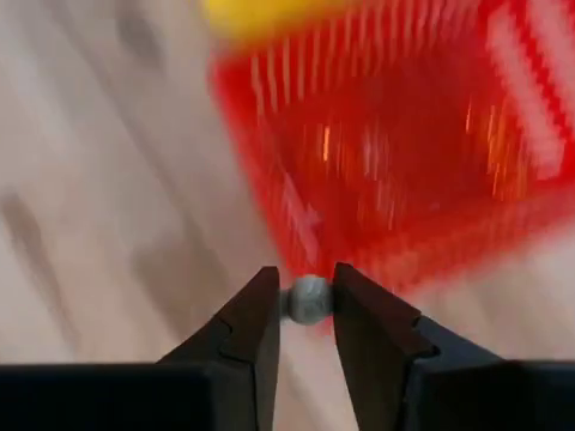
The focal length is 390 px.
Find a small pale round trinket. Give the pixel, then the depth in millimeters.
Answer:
(306,298), 102 millimeters

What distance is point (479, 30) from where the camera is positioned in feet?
0.66

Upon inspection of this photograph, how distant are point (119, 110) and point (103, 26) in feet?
0.15

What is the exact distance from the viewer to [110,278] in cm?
20.3

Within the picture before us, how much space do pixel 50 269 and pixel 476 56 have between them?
250mm

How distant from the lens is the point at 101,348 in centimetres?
20.4

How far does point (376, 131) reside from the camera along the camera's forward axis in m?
0.20

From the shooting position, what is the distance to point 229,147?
204 millimetres

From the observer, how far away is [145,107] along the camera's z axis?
202mm

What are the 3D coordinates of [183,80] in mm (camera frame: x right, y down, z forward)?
(-55, -71, 203)

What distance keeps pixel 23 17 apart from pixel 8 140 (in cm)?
6.6

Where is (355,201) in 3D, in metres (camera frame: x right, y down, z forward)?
(0.035, -0.007, 0.201)

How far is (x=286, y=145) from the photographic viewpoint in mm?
198

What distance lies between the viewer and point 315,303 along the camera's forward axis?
0.10 m

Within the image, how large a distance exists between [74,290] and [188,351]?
6.81 inches
